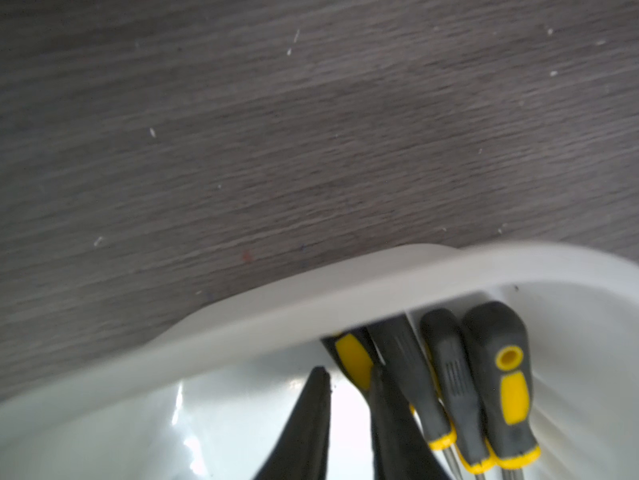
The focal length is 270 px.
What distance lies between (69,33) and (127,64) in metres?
0.018

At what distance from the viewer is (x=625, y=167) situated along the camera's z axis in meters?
0.093

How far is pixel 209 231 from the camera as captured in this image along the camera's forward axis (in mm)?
101

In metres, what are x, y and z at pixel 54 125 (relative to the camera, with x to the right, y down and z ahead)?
(-0.086, -0.036, 0.096)

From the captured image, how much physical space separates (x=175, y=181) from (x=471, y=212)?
109 millimetres

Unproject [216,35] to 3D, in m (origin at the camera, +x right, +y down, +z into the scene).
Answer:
(-0.034, -0.064, 0.091)

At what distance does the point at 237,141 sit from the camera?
9.6cm

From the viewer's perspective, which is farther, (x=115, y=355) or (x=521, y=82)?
(x=115, y=355)

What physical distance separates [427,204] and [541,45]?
6.7 cm

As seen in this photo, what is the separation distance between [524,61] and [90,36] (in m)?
0.148

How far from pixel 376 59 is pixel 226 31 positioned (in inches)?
2.00

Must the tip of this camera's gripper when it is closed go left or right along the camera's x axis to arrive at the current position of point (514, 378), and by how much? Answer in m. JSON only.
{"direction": "right", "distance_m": 0.048}

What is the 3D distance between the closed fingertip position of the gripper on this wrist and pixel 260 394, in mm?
35

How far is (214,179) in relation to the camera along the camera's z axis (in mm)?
98

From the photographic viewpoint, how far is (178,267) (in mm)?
104

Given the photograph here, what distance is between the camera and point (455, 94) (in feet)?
0.298

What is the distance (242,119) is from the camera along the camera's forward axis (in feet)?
0.311

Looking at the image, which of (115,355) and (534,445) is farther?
(115,355)

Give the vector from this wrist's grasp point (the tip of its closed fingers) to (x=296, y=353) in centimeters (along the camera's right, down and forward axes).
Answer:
(-1.8, -0.7, 0.8)

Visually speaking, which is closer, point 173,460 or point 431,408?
point 431,408

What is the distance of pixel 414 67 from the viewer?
0.090 metres

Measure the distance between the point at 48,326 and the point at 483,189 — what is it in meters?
0.167

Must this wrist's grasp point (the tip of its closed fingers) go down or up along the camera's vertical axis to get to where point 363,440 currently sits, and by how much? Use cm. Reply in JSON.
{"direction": "down", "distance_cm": 2.9}

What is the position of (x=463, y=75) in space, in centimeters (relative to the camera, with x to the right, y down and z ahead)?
(5.2, -5.6, 9.0)

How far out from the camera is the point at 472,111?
0.092m
